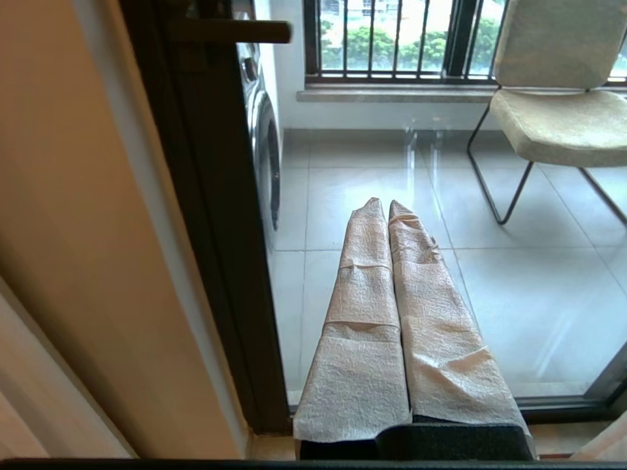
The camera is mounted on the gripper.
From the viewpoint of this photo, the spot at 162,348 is 71.2 cm away.
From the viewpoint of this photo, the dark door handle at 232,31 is 41.2 cm away.
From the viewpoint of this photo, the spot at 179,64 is 49.4 cm away.
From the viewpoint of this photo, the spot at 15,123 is 46.3 cm away.
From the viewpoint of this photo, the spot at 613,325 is 129.5 cm away.
